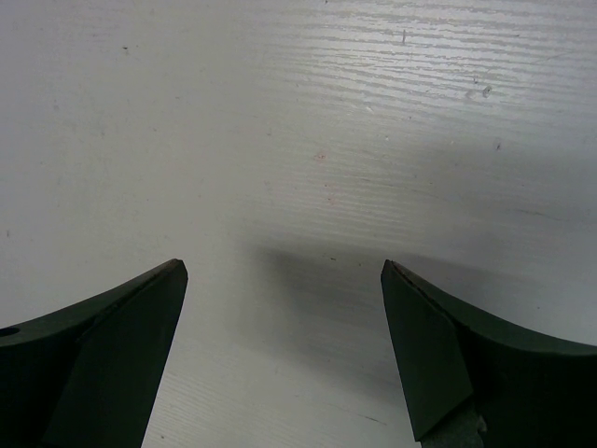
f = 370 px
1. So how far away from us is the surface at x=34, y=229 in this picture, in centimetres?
about 27.3 cm
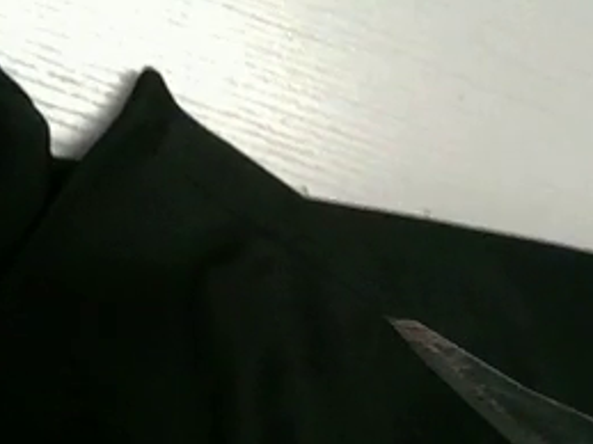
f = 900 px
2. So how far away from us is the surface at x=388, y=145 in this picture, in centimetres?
about 25.4 cm
